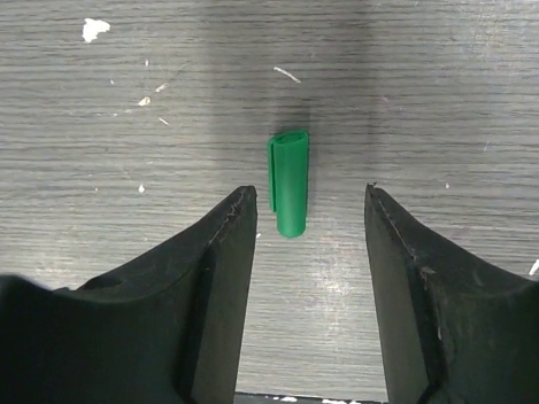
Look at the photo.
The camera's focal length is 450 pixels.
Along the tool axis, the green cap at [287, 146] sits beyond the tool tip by 12 millimetres.
